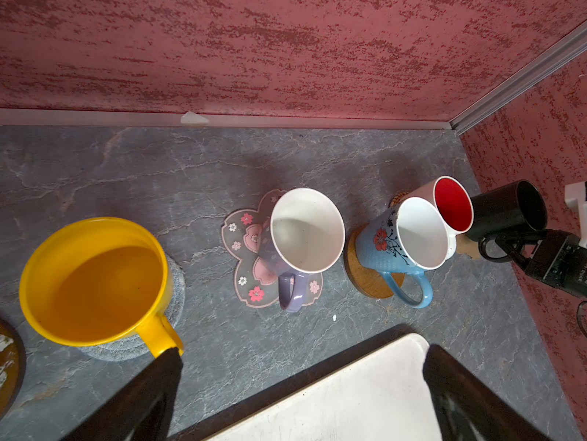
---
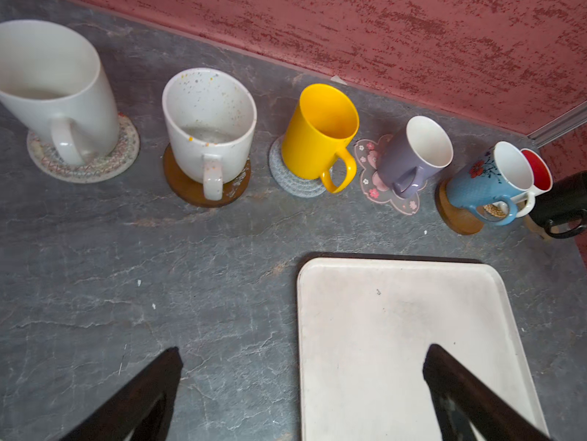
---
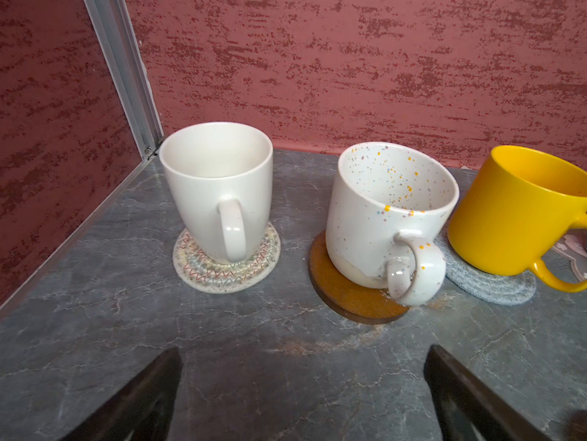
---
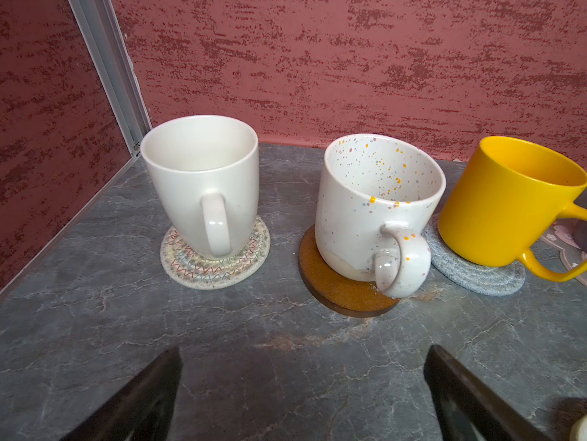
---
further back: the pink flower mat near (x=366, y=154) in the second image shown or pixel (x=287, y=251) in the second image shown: the pink flower mat near (x=366, y=154) in the second image shown
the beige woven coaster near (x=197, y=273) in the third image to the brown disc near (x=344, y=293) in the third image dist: 137 millimetres
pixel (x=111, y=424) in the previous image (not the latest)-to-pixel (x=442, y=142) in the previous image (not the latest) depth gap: 355 millimetres
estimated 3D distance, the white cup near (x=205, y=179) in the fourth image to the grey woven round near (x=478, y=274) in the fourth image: 267 millimetres
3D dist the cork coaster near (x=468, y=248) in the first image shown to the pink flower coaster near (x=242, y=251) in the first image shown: 436 millimetres
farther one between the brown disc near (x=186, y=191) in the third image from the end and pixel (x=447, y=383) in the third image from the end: the brown disc near (x=186, y=191) in the third image from the end
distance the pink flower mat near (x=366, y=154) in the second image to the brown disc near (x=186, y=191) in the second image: 306 millimetres
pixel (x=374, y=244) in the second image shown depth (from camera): 385 millimetres
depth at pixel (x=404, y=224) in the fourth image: 159 millimetres
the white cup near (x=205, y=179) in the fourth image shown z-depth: 161 millimetres
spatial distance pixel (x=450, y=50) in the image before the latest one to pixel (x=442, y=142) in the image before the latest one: 135 millimetres
